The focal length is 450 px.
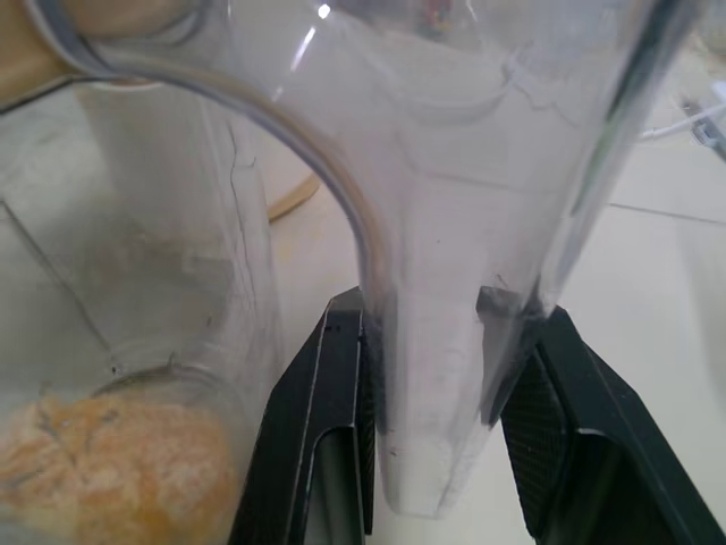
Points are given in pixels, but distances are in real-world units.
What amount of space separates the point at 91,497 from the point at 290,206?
0.413 feet

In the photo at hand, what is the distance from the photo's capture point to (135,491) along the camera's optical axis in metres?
0.10

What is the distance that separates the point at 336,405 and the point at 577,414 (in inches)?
1.29

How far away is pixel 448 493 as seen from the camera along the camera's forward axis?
0.10 m

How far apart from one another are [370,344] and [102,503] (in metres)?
0.07

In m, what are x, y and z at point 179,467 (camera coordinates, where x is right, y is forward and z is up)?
(-0.041, 0.103, -0.045)

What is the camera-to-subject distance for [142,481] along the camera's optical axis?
99mm

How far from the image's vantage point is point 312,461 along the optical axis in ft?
0.19

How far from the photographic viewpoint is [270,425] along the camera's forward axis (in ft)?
0.20

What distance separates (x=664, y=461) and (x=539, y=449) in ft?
0.05

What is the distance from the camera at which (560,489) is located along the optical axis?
0.06 m

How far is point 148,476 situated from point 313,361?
61 millimetres

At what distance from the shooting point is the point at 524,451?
0.07 metres

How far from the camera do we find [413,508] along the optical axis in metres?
0.10

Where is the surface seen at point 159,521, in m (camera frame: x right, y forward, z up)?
(-0.042, 0.095, -0.053)

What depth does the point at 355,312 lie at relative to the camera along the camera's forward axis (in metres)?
0.07

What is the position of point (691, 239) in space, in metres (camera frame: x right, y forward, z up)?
(0.201, 0.266, 0.020)

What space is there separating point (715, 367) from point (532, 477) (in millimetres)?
200
